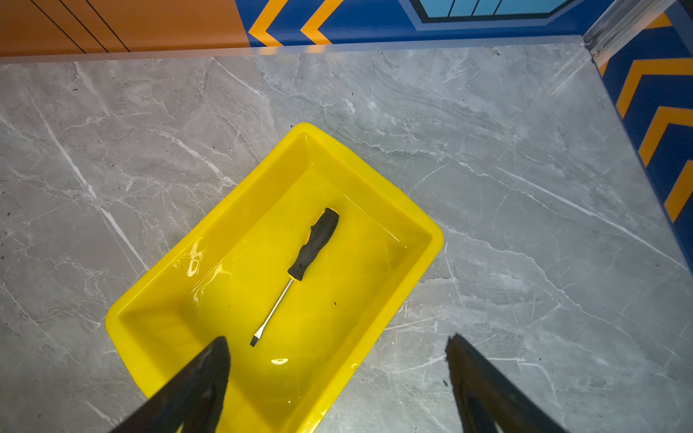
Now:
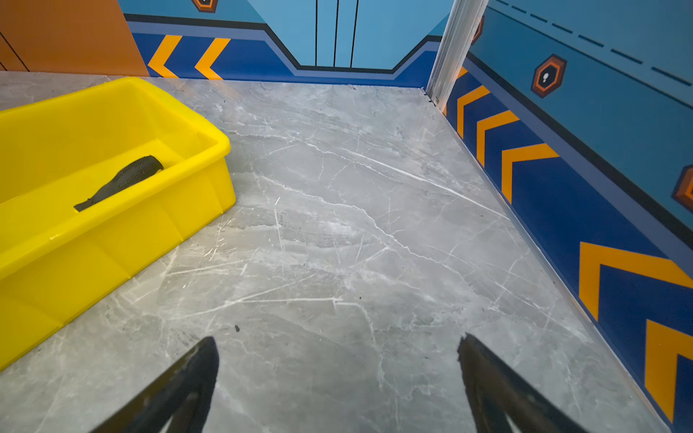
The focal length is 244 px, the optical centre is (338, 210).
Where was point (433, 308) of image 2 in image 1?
[605, 372]
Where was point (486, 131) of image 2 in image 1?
[670, 125]
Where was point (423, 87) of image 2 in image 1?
[584, 32]
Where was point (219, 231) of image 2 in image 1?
hidden
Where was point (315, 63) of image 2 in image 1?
[449, 12]
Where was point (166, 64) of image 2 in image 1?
[269, 29]
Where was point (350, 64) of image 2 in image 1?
[494, 11]
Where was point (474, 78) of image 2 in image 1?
[679, 40]
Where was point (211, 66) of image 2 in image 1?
[320, 27]
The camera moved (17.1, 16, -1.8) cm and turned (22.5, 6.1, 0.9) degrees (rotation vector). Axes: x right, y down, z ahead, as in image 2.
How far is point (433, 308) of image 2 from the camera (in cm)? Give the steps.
In image 1: (605, 372)
Lens distortion: small, but non-square pixels can throw off triangulation
Depth by eye: about 21.9 cm
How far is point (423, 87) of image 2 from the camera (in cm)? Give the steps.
In image 1: (584, 32)
Lens distortion: small, but non-square pixels can throw off triangulation
Depth by eye: about 55.5 cm
